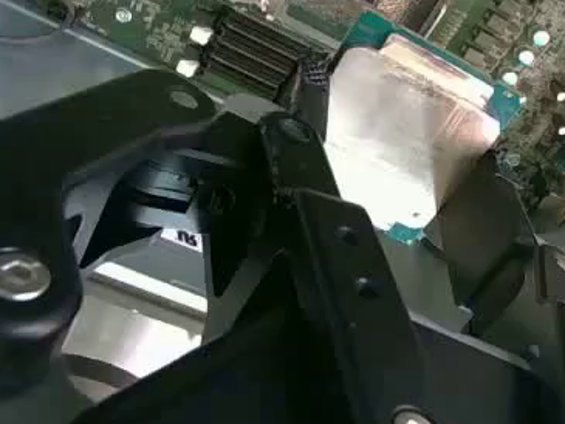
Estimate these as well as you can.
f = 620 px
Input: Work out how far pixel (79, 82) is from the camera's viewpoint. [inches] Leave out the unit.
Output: 11.7
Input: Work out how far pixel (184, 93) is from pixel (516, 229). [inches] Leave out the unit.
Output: 2.8
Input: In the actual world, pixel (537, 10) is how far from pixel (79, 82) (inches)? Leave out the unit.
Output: 8.9
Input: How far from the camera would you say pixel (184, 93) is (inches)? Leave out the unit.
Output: 4.1
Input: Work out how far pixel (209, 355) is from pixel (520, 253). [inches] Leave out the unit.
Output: 2.9
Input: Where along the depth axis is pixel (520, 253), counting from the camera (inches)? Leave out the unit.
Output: 4.7
